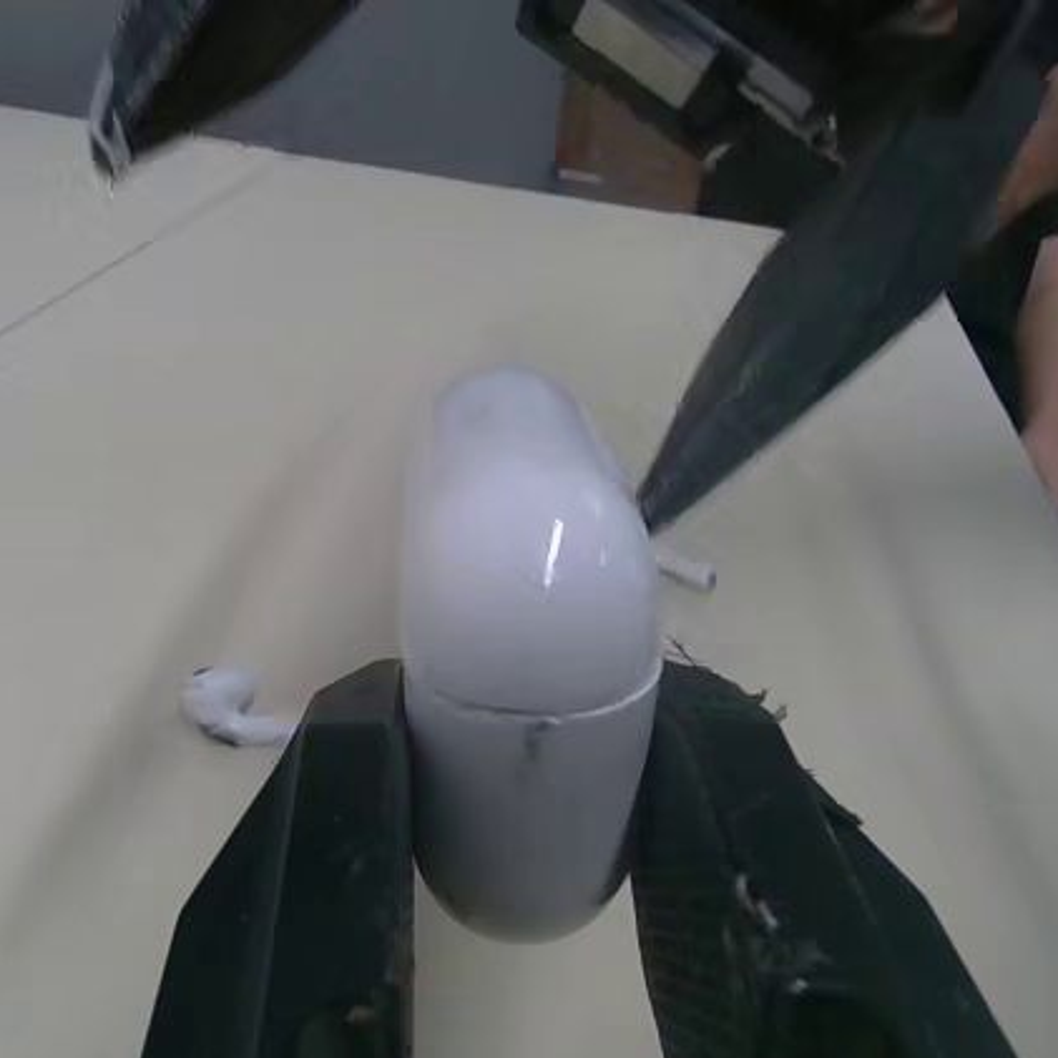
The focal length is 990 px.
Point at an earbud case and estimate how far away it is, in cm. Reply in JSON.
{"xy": [521, 554], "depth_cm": 7.2}
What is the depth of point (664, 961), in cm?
7.2
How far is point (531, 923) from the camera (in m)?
0.080
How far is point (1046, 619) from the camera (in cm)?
28.2
